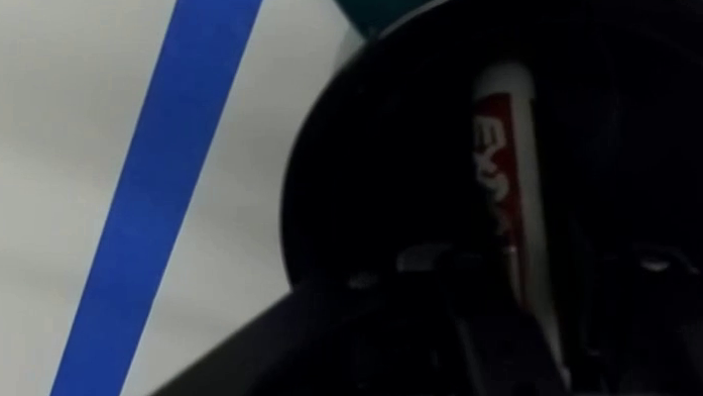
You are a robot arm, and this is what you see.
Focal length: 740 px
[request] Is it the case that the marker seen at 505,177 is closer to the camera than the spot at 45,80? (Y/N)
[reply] Y.
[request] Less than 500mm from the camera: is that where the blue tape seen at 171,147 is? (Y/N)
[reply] Y.
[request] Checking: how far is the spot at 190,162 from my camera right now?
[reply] 239mm.
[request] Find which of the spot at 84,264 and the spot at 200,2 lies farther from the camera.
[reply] The spot at 84,264.
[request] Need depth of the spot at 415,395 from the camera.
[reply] 127mm.
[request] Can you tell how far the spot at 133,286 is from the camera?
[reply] 258mm.
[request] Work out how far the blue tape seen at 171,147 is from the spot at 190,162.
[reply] 7mm.
